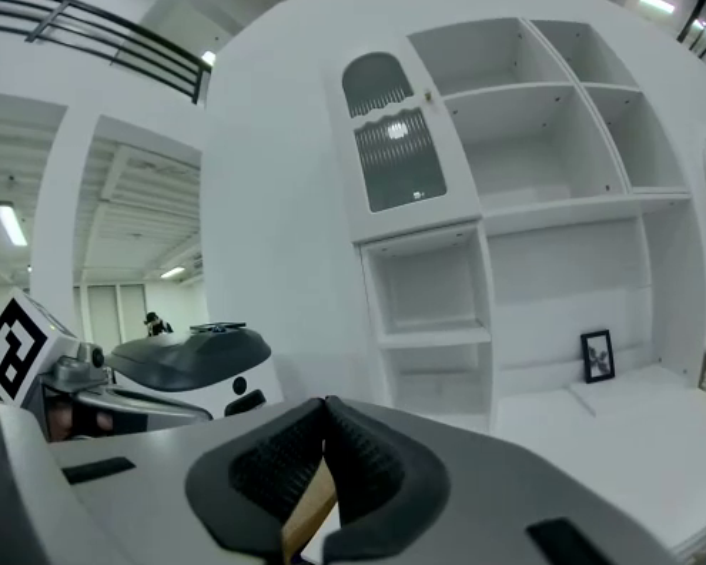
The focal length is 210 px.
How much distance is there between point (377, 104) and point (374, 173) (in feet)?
0.708

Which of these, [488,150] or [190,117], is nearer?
[488,150]

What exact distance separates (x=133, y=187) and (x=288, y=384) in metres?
2.636

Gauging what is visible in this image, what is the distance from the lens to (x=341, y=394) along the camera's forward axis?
0.843 metres

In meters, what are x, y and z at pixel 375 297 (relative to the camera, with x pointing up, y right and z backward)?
(-0.038, 0.058, -0.544)

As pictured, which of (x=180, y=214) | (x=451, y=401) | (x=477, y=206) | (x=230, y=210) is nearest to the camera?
(x=477, y=206)

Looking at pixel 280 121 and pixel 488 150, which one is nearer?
pixel 488 150

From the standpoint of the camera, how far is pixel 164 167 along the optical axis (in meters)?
1.502

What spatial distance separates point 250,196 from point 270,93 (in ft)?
2.284

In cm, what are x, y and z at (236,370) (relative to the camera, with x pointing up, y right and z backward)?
(-26.4, -34.5, -55.6)

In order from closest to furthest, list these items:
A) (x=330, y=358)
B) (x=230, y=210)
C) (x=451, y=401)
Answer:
(x=451, y=401) → (x=330, y=358) → (x=230, y=210)

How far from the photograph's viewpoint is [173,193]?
6.334 ft

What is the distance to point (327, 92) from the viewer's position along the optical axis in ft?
1.836

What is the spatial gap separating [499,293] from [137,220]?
3.875m

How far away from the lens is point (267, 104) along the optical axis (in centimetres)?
102.8

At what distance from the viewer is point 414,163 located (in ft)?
1.564

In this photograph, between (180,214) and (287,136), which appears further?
(180,214)

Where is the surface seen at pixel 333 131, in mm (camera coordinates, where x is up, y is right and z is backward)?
(434, -47, -551)

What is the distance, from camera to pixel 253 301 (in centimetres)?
104.4

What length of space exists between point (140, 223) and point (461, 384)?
393.5cm

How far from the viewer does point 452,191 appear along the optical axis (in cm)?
44.6

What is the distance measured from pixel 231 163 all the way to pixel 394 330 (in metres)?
1.353

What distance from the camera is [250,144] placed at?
3.518 ft
